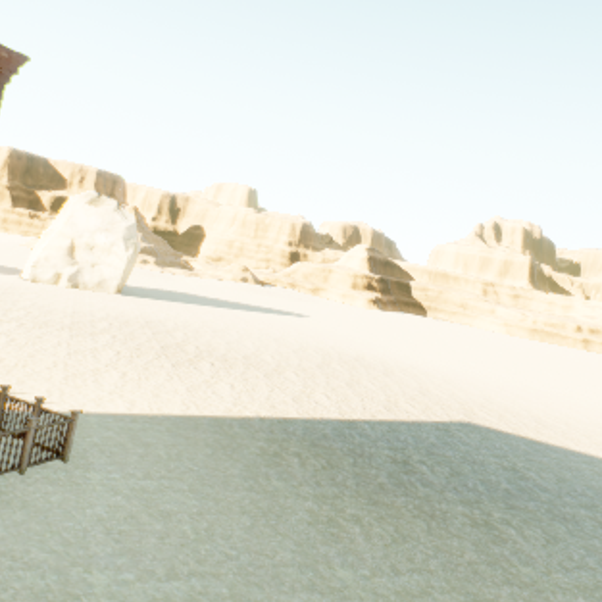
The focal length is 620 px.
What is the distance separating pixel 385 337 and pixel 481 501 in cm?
3733

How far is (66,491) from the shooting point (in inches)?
459

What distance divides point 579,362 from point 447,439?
5180 centimetres

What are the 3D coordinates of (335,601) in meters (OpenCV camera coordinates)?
(0.56, 4.34, 9.47)

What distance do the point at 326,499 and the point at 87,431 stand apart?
19.0 feet

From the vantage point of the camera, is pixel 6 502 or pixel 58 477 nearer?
pixel 6 502

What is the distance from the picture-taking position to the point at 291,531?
37.9ft

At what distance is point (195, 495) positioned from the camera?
12442mm

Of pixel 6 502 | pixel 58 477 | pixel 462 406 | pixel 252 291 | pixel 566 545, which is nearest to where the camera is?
pixel 6 502

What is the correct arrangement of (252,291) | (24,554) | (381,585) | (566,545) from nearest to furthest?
1. (24,554)
2. (381,585)
3. (566,545)
4. (252,291)

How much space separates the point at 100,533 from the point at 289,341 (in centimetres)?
2775

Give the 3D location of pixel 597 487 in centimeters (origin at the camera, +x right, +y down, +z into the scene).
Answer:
(868, 537, 1789)

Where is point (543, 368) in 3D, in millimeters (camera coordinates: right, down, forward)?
(20575, 5556, 51150)

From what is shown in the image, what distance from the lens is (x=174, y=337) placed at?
31.2 metres

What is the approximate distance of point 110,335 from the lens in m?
28.5

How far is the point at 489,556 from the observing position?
1189 cm

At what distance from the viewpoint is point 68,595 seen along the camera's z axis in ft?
28.2

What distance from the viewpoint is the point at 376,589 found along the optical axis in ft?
32.8

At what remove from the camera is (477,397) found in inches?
1184

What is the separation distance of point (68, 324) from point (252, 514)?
795 inches

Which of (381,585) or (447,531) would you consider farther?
(447,531)

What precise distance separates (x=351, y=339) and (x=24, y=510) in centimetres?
3582

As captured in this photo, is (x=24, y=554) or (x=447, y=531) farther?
(x=447, y=531)
